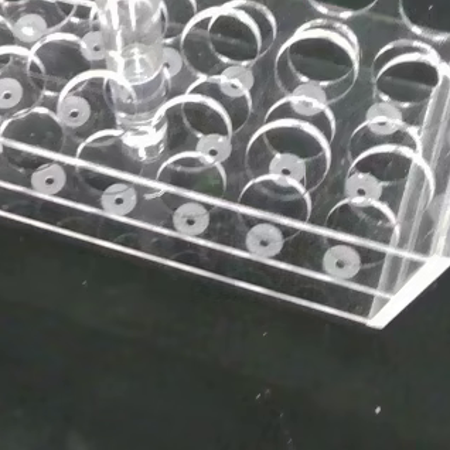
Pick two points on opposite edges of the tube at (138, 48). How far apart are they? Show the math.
True size ≈ 1.6 cm
Edge pixels: (105, 53), (162, 45)
Size in the image = √((162 − 105)² + (53 − 45)²) = 58 px
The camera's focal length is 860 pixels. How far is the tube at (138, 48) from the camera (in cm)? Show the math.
Distance from the camera = focal length × true size / size in the image = 860 × 1.6 / 58 = 23.7 cm
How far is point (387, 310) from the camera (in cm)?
23.9
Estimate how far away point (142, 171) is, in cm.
27.6
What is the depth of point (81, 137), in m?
0.281
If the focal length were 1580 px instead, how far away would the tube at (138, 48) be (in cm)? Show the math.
Distance from the camera = focal length × true size / size in the image = 1580 × 1.6 / 58 = 43.6 cm
